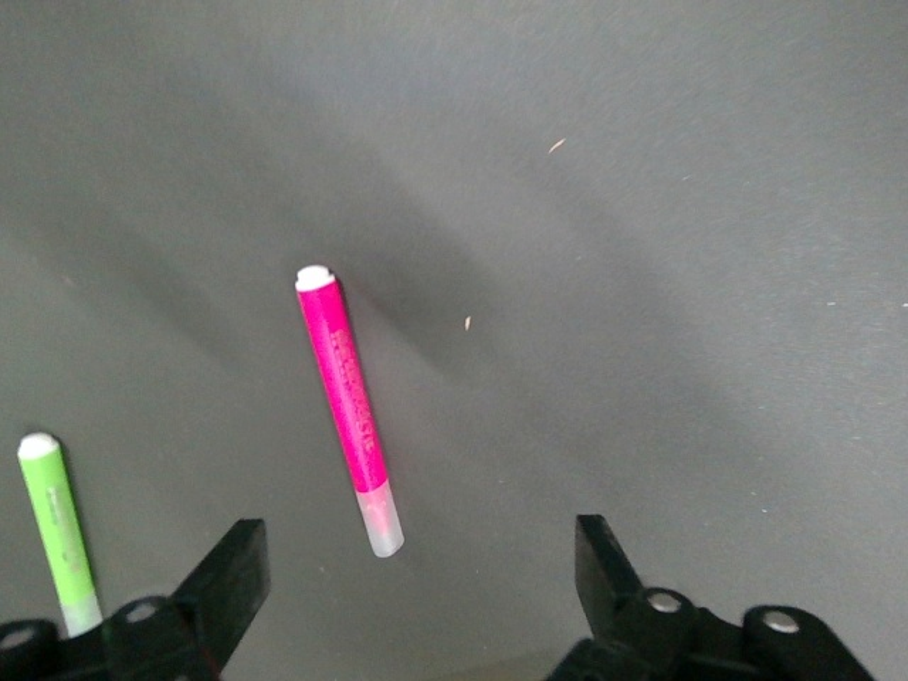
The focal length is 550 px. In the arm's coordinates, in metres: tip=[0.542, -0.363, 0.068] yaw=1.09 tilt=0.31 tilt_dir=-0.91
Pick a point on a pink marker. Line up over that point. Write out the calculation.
Pink marker: pixel (349, 409)
Spot straight below the gripper: (456, 430)
Offset right in the picture ≈ -0.043 m
Offset up in the picture ≈ 0.013 m
Picture right, in the arm's axes = (cos(yaw), sin(yaw)) = (cos(1.09), sin(1.09)) = (0.462, 0.887)
Picture up, in the arm's axes = (-sin(yaw), cos(yaw)) = (-0.887, 0.462)
Move = offset right * picture right + offset up * picture up = -0.043 * (0.462, 0.887) + 0.013 * (-0.887, 0.462) = (-0.031, -0.032) m
Goal = tip + move = (0.542, -0.363) + (-0.031, -0.032) = (0.511, -0.395) m
Length of the move = sqrt((-0.031)^2 + (-0.032)^2) = 0.045 m
Already lined up (within 0.02 m)? 0.045 >= 0.02, so no
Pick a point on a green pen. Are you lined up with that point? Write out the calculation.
Green pen: pixel (57, 532)
Spot straight below the gripper: (456, 430)
Offset right in the picture ≈ -0.202 m
Offset up in the picture ≈ -0.063 m
Picture right, in the arm's axes = (cos(yaw), sin(yaw)) = (cos(1.09), sin(1.09)) = (0.462, 0.887)
Picture up, in the arm's axes = (-sin(yaw), cos(yaw)) = (-0.887, 0.462)
Move = offset right * picture right + offset up * picture up = -0.202 * (0.462, 0.887) + (-0.063) * (-0.887, 0.462) = (-0.037, -0.208) m
Goal = tip + move = (0.542, -0.363) + (-0.037, -0.208) = (0.505, -0.571) m
Length of the move = sqrt((-0.037)^2 + (-0.208)^2) = 0.211 m
Lined up (within 0.02 m)? 0.211 >= 0.02, so no
